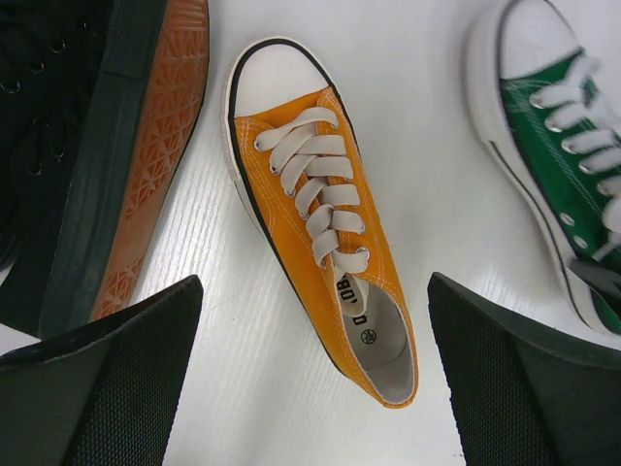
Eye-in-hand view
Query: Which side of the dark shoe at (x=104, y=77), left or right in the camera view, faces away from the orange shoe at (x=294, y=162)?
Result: left
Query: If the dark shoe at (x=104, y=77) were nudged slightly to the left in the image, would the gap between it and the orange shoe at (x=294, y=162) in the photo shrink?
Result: no
